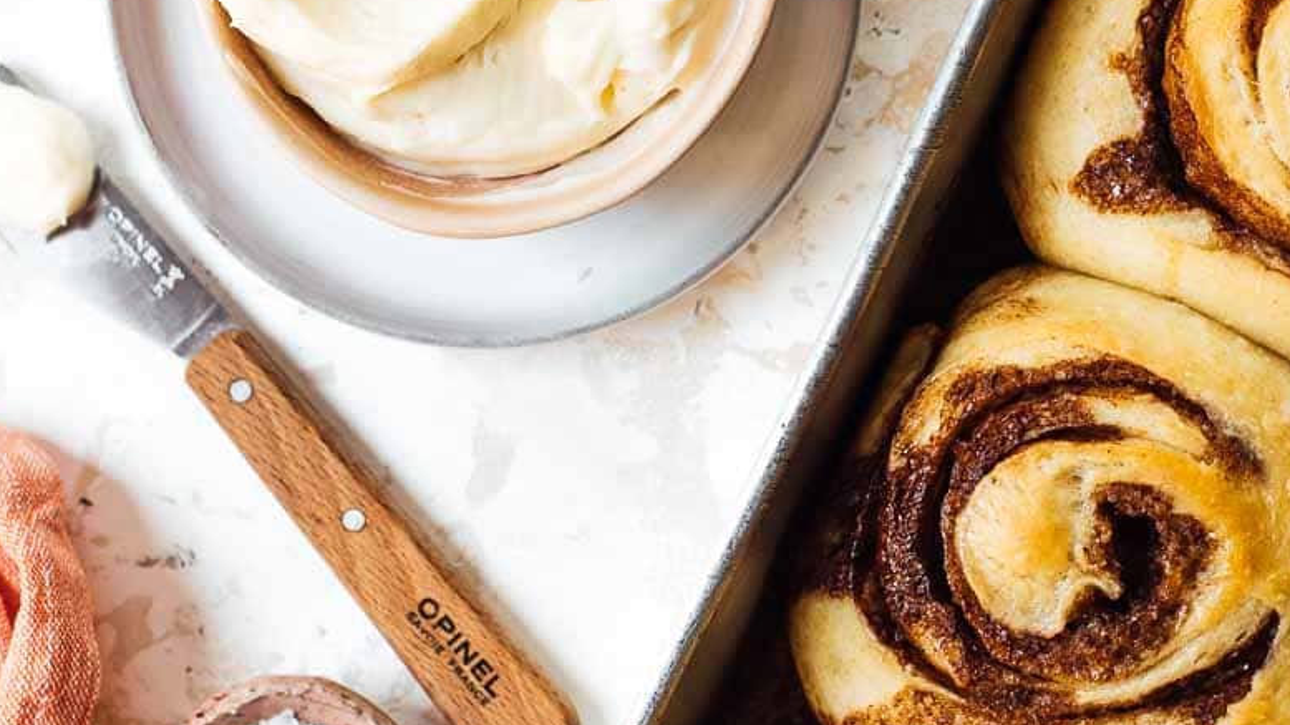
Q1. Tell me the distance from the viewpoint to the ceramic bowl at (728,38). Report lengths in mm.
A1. 597 mm or so.

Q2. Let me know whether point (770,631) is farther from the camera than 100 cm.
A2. no

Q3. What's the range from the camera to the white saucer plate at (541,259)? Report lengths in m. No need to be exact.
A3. Roughly 0.63 m from the viewpoint.

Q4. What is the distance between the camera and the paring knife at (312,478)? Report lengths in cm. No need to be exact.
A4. Estimated at 64 cm.

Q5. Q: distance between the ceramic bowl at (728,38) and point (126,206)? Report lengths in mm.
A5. Approximately 128 mm.

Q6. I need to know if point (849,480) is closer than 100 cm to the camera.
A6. yes

